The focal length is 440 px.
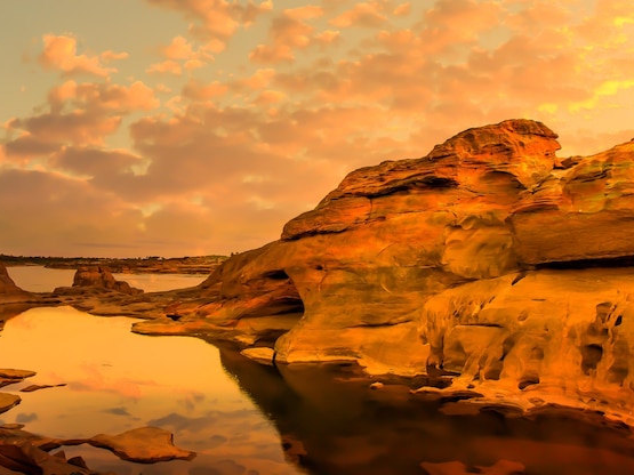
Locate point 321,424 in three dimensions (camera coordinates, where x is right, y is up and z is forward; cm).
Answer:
(14, -577, 1373)

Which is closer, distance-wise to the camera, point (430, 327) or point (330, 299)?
point (430, 327)

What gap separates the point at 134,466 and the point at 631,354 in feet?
47.4

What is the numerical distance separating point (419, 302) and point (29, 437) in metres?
17.7

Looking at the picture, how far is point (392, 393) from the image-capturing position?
56.0 ft

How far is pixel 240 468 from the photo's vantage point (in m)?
10.6

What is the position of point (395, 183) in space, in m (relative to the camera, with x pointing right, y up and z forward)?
(4.88, 3.35, 27.47)

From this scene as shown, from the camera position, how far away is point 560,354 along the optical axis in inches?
609

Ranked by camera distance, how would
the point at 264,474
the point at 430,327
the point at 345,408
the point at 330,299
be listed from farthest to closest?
the point at 330,299 → the point at 430,327 → the point at 345,408 → the point at 264,474

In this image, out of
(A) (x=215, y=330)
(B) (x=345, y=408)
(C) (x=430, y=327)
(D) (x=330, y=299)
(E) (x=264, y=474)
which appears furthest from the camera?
(A) (x=215, y=330)

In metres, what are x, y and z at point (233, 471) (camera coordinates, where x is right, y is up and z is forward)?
(-1.96, -5.51, 10.47)

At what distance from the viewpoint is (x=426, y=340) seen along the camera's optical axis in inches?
843

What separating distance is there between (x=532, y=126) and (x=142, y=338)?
29421mm

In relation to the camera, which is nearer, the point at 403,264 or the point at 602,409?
the point at 602,409

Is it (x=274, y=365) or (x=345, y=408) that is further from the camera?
(x=274, y=365)

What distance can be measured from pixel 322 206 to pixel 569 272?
16.8 meters

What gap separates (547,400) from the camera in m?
14.7

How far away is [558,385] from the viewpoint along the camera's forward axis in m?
15.1

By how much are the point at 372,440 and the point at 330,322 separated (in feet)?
41.4

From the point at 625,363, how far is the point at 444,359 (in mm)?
7418

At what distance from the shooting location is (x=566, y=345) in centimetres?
1548

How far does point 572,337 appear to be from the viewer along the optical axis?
609 inches

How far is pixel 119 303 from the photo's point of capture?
54566 millimetres
